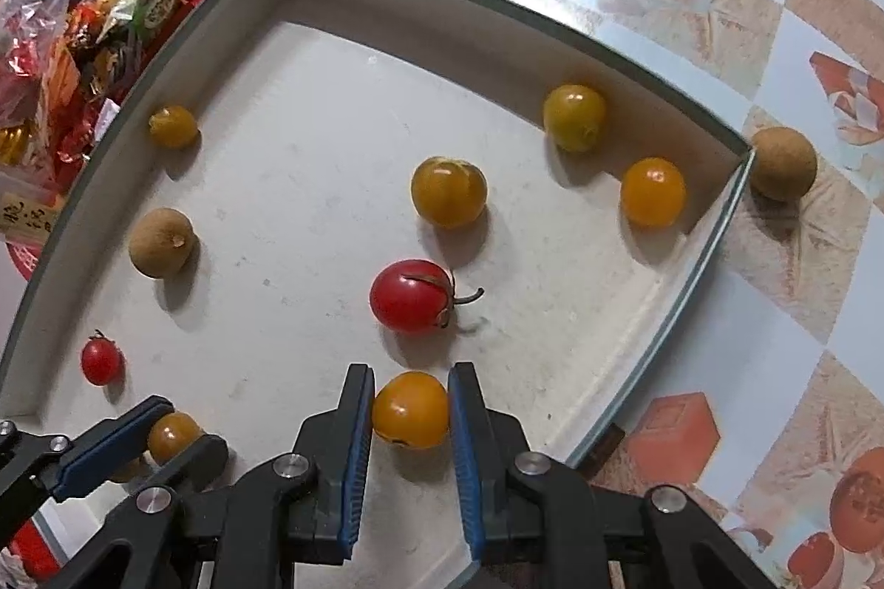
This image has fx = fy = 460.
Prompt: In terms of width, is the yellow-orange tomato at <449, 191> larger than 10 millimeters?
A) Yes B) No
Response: A) Yes

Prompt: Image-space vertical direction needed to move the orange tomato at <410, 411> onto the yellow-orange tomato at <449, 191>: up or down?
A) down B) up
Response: B) up

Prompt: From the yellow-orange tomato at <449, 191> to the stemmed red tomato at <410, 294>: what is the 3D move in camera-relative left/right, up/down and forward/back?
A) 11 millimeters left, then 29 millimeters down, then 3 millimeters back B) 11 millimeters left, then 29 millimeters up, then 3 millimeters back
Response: A) 11 millimeters left, then 29 millimeters down, then 3 millimeters back

